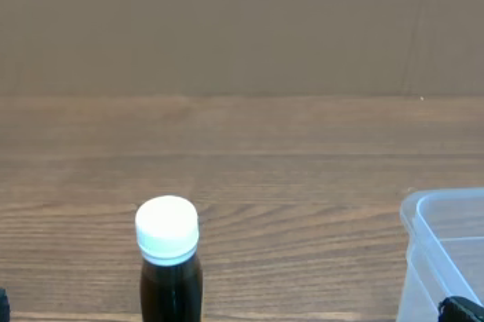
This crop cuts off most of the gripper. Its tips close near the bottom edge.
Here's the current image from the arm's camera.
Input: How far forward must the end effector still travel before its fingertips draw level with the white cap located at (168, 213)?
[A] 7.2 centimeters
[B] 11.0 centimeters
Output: [B]
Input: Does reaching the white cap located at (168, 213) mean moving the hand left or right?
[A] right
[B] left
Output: [B]
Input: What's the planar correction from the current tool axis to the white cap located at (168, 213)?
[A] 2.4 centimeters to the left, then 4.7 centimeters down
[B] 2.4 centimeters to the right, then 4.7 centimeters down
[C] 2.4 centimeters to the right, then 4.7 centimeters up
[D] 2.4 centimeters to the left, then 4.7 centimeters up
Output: [A]
